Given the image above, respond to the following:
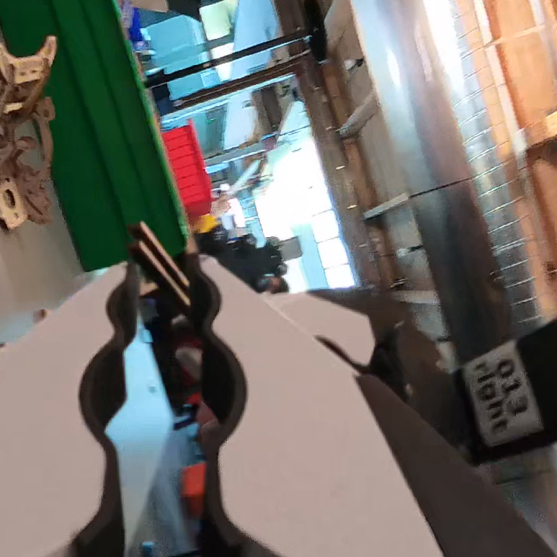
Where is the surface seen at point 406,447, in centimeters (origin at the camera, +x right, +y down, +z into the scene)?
(1.7, 2.4, 8.5)

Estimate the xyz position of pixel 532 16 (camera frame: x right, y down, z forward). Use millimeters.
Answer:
(1600, -1696, 4454)

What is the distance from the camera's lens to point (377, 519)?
7.3 cm

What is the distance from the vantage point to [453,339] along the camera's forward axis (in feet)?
15.291

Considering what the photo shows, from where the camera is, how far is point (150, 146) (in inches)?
20.17

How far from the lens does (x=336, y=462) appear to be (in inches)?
3.15

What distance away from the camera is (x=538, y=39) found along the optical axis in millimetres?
4420

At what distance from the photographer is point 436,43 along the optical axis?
412.5cm

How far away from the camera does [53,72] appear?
19.76 inches

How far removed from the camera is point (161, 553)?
333.0 centimetres

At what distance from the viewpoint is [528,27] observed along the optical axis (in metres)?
4.469

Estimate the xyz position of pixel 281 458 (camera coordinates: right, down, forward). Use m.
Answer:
(0.000, 0.025, 0.079)
